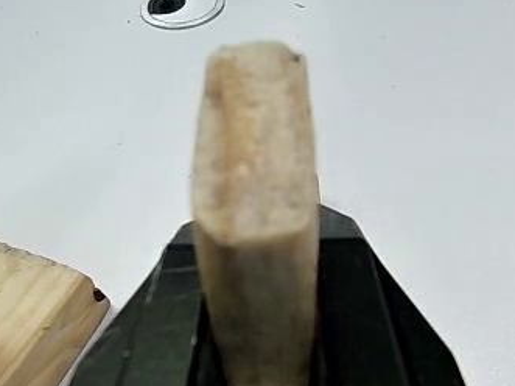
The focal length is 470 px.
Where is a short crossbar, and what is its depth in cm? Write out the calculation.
Pixel: (255, 200)
Opposite edges: (199, 267), (316, 267)
Apparent size = 316 − 199 = 117 px
Physical size ≈ 1.4 cm
Distance = focal length × physical size / apparent size = 470 × 1.4 / 117 = 5.6 cm
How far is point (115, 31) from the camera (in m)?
0.288
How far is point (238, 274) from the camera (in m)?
0.057
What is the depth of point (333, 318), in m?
0.062
